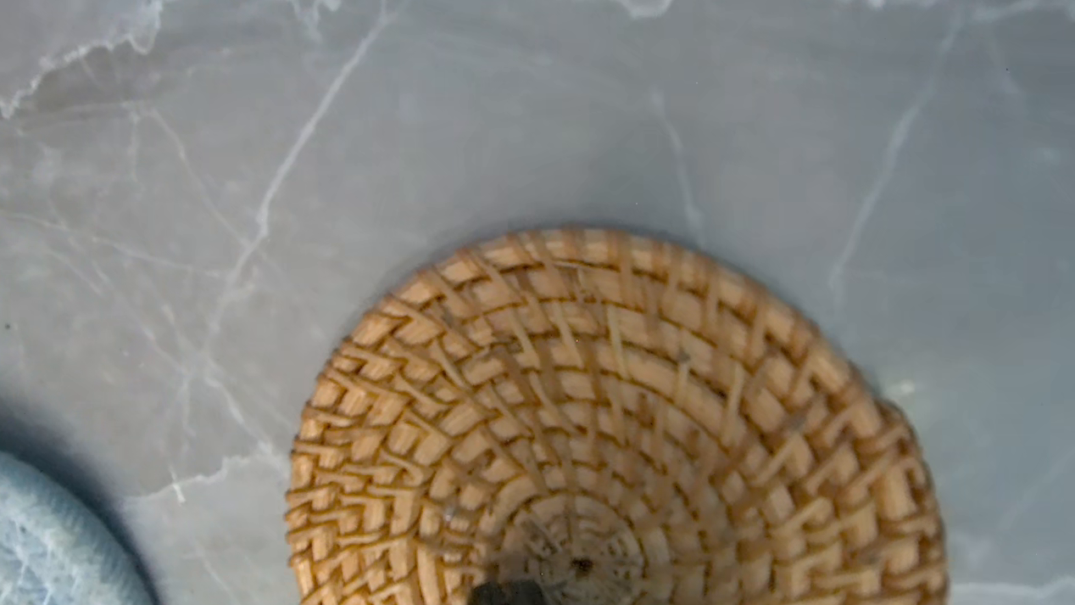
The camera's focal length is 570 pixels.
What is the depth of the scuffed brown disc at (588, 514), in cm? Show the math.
True span ≈ 10.7 cm
Edge pixels: (292, 470), (945, 569)
Span in pixels = √((945 - 292)² + (569 - 470)²) = 660 px
Distance from the camera = focal length · true span / span in pixels = 570 · 10.7 / 660 = 9.2 cm
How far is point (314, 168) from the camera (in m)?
0.10
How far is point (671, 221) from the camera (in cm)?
8.8
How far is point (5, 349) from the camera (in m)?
0.12
